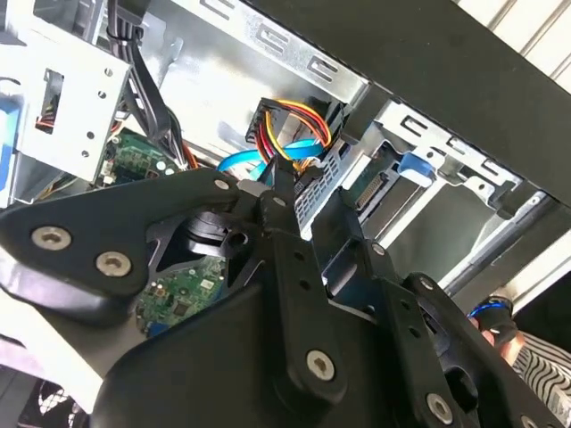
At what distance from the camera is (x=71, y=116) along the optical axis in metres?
0.15

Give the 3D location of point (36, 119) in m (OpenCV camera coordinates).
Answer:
(-0.106, -0.040, 0.150)

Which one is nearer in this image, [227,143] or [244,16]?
[244,16]

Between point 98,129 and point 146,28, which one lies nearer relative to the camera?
point 98,129

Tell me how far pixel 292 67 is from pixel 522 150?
0.351 ft

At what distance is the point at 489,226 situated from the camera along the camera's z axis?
194 millimetres

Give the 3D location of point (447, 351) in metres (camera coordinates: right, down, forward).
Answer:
(0.046, 0.039, 0.099)

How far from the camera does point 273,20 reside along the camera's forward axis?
128 millimetres

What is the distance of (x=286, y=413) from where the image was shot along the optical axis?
6.0cm

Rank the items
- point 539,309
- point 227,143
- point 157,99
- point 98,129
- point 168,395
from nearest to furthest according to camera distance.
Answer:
point 168,395, point 98,129, point 157,99, point 227,143, point 539,309

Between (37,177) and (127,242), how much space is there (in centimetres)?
15.9

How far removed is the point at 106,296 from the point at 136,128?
279mm

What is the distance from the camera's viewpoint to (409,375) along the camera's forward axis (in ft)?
0.23

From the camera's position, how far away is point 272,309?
74mm

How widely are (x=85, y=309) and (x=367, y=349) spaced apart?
60mm

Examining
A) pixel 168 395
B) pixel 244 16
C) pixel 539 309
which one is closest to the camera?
pixel 168 395

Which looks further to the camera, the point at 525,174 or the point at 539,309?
the point at 539,309

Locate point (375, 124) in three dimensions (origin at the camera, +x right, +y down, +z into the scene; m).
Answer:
(0.050, -0.048, 0.194)

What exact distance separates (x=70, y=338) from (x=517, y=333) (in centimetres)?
52.7

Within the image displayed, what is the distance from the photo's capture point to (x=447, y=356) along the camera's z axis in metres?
0.10

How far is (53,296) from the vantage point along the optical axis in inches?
2.41

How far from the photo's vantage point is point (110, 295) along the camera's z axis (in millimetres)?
62

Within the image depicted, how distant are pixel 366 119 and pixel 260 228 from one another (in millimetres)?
75
